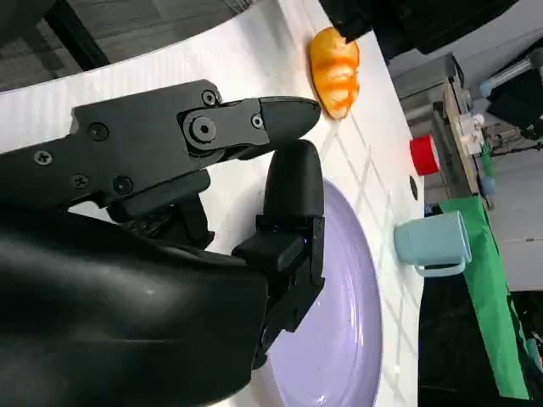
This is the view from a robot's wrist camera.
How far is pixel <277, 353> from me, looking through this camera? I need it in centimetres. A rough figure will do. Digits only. 23
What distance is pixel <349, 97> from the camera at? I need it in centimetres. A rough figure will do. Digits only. 40
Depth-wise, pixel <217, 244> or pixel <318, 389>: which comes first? pixel <217, 244>
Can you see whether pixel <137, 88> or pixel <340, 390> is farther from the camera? pixel <340, 390>
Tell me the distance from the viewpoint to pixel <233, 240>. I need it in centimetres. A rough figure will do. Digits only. 23
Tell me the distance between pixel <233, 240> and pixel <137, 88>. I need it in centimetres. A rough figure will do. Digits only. 11
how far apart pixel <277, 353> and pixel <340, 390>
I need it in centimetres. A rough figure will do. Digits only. 10
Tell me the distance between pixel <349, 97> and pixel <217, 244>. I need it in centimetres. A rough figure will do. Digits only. 27
